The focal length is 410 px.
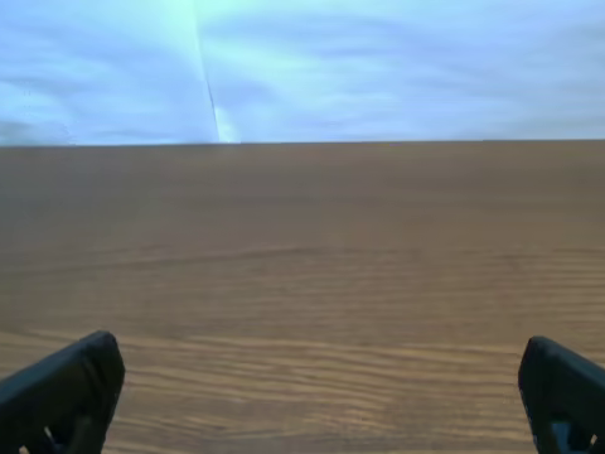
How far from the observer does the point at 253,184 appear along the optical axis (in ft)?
1.78

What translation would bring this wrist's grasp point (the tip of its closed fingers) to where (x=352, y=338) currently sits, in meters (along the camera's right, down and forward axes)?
(0.035, 0.057, 0.228)

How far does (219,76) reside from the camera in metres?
0.60

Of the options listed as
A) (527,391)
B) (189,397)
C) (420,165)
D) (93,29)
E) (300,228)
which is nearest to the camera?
(527,391)

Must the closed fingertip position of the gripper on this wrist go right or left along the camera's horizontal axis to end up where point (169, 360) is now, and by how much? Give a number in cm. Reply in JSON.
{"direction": "left", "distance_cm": 10.8}

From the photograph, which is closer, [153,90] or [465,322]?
[465,322]

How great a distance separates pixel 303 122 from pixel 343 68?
0.10 meters

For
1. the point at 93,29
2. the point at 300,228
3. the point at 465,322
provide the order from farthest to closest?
the point at 93,29 → the point at 300,228 → the point at 465,322

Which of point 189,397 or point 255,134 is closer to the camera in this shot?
point 189,397

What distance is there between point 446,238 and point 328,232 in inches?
4.87

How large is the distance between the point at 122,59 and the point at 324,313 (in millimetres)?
496

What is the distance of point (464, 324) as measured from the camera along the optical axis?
1.074 ft

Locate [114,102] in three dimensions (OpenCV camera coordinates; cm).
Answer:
(-29.2, -19.3, 65.3)

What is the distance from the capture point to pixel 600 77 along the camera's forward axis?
528 millimetres

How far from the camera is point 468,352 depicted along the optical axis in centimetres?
30.6

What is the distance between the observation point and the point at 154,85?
0.63 m

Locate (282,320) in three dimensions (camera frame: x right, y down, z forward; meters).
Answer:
(-0.016, 0.079, 0.349)

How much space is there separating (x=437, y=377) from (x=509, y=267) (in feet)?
0.48

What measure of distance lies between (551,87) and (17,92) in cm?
79.6

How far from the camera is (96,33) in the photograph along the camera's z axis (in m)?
0.59

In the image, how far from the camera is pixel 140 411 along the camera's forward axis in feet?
0.95

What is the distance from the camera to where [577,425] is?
0.247 ft

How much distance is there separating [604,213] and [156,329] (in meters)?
0.47

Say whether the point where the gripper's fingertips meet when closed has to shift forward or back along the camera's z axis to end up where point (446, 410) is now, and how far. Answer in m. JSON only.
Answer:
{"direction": "forward", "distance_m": 0.171}

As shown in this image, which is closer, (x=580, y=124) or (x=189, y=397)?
(x=189, y=397)

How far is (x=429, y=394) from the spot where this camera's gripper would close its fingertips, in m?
0.22

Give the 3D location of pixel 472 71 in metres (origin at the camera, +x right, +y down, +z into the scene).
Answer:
(0.229, -0.210, 0.548)
